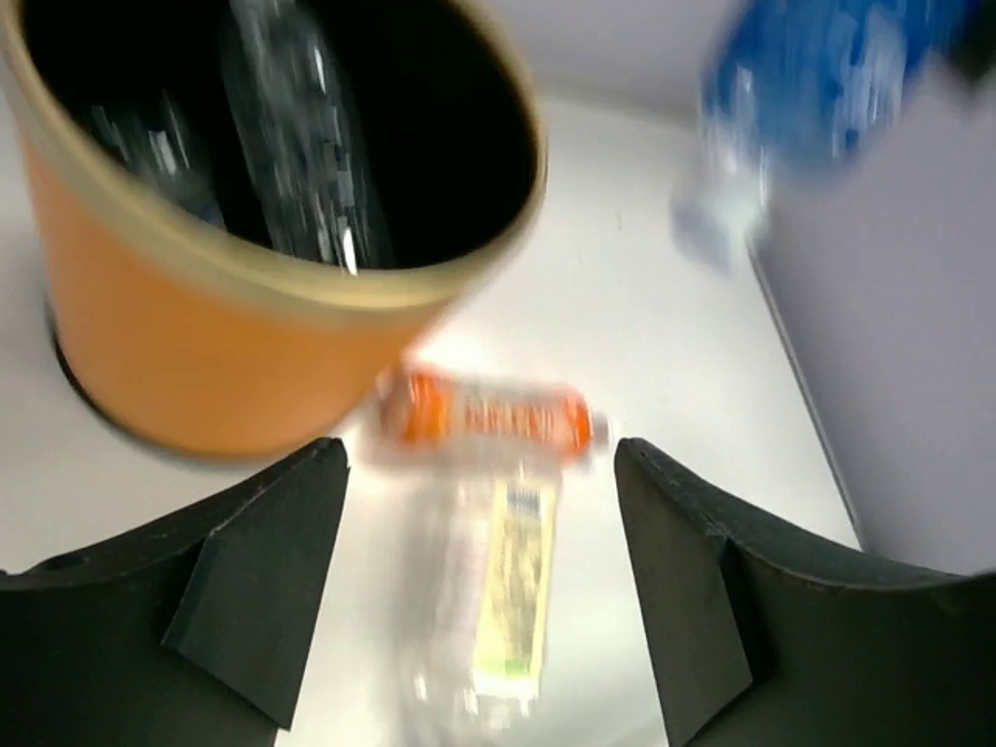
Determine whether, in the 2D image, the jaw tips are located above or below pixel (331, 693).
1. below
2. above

2

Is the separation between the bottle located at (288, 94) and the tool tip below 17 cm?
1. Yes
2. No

2

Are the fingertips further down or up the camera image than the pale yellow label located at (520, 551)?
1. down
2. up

2

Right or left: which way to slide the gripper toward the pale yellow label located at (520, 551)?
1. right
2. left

1

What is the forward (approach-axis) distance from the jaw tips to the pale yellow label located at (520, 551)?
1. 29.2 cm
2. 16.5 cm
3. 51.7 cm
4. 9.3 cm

4

